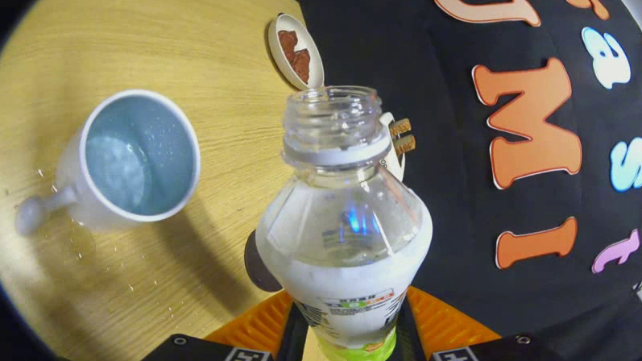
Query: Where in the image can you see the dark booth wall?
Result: <378, 7>
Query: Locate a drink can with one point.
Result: I don't see any drink can in this image.
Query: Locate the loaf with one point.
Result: I can't spot any loaf.
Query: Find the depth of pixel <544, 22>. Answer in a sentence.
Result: In this image, the depth of pixel <544, 22> is roughly 406 millimetres.
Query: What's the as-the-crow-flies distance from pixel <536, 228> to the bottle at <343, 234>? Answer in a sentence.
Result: The distance separating pixel <536, 228> and the bottle at <343, 234> is roughly 775 millimetres.
